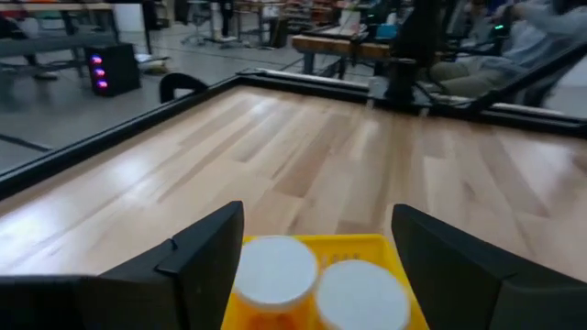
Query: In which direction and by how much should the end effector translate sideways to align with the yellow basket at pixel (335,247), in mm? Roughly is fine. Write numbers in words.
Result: Sixteen millimetres right
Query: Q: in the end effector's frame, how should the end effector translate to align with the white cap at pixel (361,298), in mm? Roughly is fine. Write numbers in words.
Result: Twenty-three millimetres right, fifty-six millimetres down
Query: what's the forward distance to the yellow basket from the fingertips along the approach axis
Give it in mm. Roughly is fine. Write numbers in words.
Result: Seventy-two millimetres
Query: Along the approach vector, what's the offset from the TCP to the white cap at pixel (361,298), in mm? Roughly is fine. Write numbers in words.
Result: Twenty millimetres
